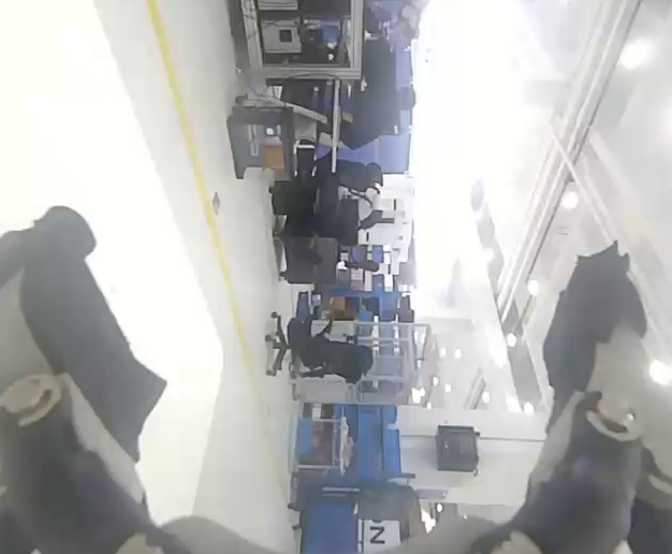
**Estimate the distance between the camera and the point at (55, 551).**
~0.07 metres

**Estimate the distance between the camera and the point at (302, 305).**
~6.14 metres

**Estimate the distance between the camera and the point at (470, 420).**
~6.46 metres

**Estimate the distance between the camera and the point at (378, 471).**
~6.00 metres

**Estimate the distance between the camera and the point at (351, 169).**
~4.84 metres

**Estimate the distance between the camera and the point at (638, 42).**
~4.70 metres

